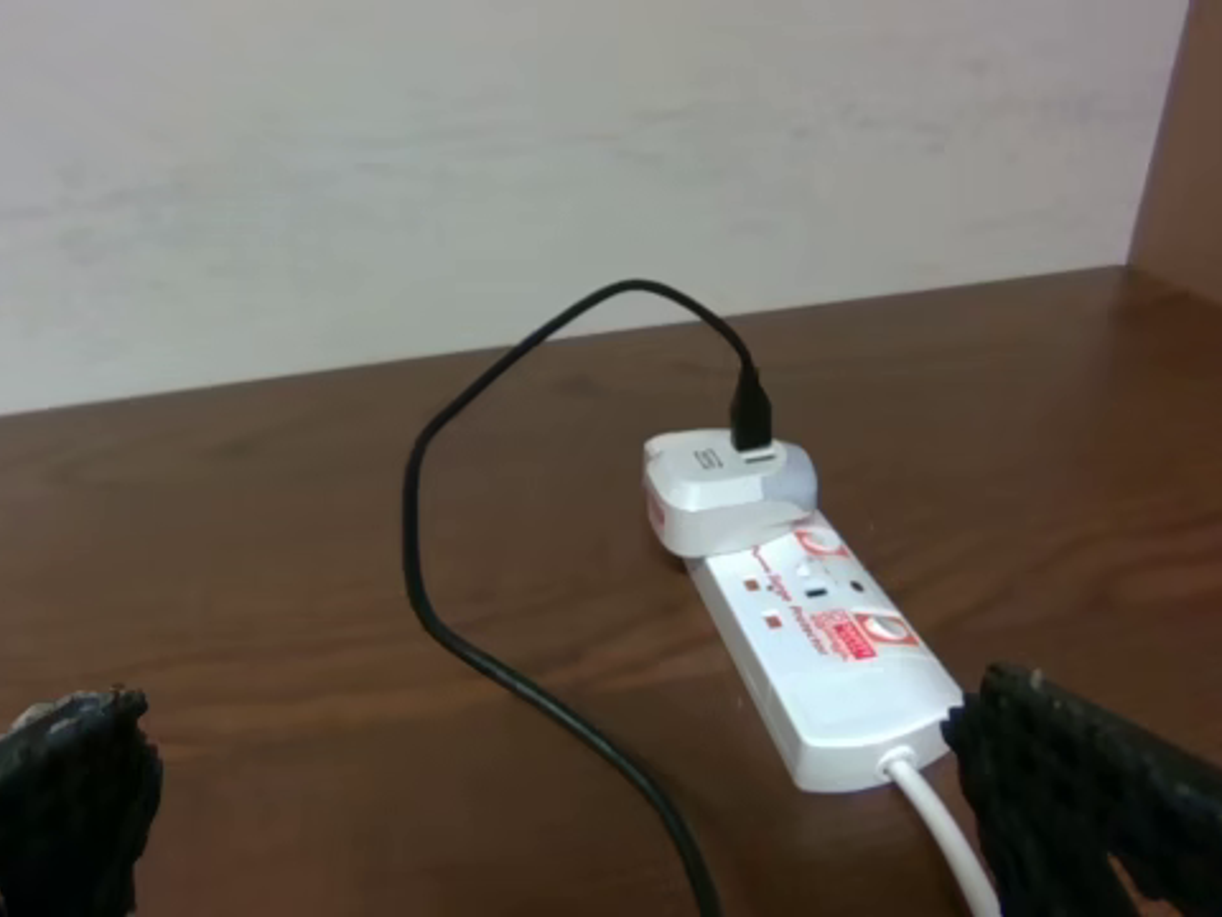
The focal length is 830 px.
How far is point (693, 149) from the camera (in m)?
0.56
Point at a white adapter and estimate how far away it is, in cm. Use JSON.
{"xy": [731, 497], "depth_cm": 33.3}
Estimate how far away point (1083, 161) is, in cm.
58.9
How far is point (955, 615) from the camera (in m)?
0.34
